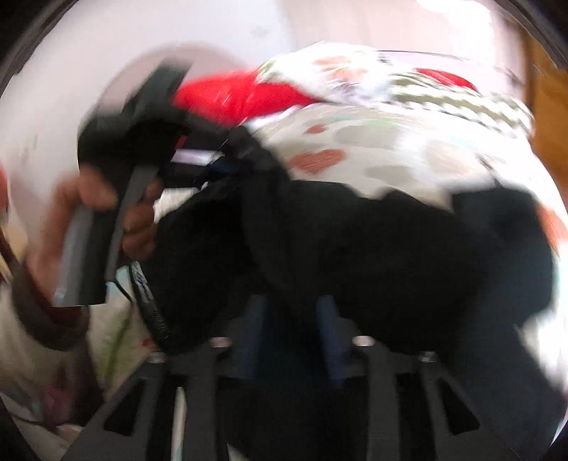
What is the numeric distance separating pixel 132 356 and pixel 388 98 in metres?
0.750

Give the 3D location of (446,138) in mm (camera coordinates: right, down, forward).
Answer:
(291, -197, 290)

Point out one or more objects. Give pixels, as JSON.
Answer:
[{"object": "pants", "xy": [391, 241]}]

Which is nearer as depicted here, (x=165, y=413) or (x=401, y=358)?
(x=165, y=413)

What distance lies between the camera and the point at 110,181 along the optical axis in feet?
0.346

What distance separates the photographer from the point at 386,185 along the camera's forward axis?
234 millimetres

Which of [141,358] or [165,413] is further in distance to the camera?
[141,358]

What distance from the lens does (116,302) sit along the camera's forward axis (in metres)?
0.211

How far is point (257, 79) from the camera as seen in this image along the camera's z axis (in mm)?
578

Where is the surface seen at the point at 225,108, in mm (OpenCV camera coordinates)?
(-215, -458, 609)

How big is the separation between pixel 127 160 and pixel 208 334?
147 mm

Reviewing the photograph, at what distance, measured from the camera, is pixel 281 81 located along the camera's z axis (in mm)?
570

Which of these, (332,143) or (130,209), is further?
(332,143)

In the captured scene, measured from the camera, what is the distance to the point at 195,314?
172mm

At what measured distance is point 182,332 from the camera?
165 mm

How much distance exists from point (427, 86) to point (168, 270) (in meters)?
0.653

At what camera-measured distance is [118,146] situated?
9.9 centimetres

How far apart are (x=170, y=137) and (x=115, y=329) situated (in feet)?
0.717
